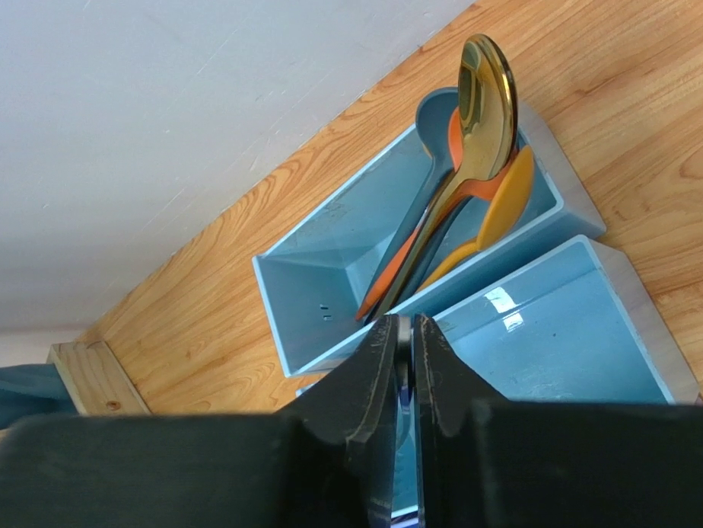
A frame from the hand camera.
find the forward offset of the utensil at pixel <507, 206> from the fingertips along the gripper's pointing direction
About 5.1cm along the axis.

Left/right offset of the utensil at pixel <507, 206> with respect to the end effector?
It comes to 3.8cm to the right.

